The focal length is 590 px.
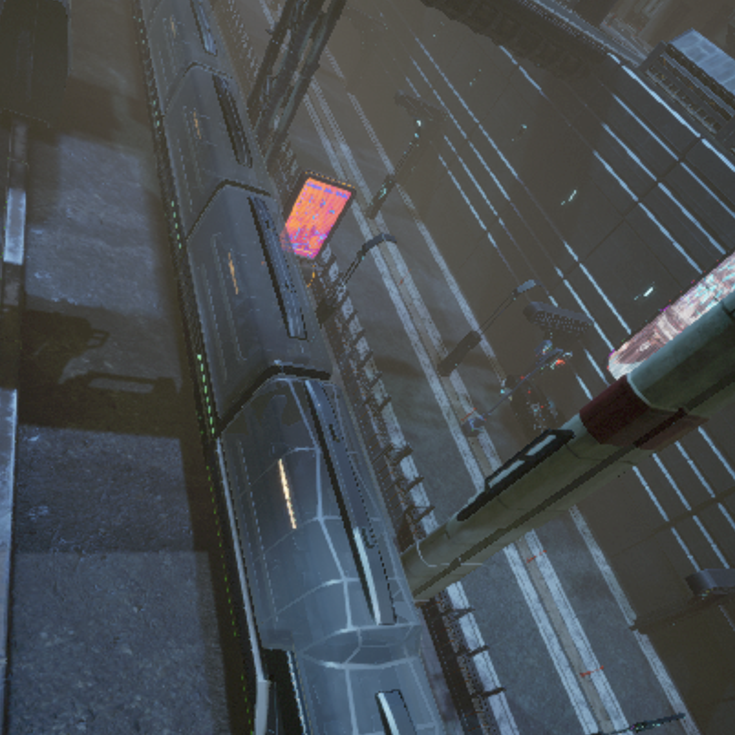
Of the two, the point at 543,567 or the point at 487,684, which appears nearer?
the point at 487,684

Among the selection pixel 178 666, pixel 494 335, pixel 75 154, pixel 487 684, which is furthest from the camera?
pixel 494 335

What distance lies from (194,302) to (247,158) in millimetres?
5473

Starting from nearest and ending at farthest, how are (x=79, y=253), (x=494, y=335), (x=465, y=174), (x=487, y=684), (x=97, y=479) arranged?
(x=97, y=479) → (x=487, y=684) → (x=79, y=253) → (x=494, y=335) → (x=465, y=174)

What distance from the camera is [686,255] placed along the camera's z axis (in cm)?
2549

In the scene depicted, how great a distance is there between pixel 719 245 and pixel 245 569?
69.8ft

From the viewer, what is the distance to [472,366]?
99.9ft

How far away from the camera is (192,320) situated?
1961 centimetres

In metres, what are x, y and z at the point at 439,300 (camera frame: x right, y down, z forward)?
(3.65, -3.33, 33.37)

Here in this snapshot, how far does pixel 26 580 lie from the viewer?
43.9 ft

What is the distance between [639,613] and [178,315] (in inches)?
868

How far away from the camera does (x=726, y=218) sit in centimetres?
2454

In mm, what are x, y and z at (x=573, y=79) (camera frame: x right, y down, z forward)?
(9166, -12962, 31136)

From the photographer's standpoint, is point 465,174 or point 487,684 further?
point 465,174

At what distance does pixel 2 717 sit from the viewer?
10.6 m

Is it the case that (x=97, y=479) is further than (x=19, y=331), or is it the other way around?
(x=19, y=331)

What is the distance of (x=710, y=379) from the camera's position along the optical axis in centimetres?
1092

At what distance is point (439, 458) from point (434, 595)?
7.83 m

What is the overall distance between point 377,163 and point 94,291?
25.3 m

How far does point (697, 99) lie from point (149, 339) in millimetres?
23468

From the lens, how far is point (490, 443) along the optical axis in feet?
87.6

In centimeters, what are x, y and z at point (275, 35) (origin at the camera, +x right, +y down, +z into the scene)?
(-429, -1419, 2763)

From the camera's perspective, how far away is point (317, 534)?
1410 centimetres
